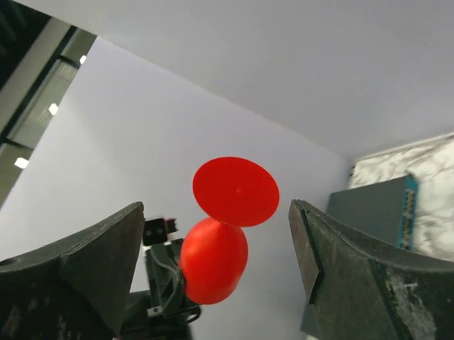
For the thin red disc @ <234, 189>, the width is 7.2 cm.
The camera's distance to the thin red disc @ <234, 189> comes out to 22.8 cm.
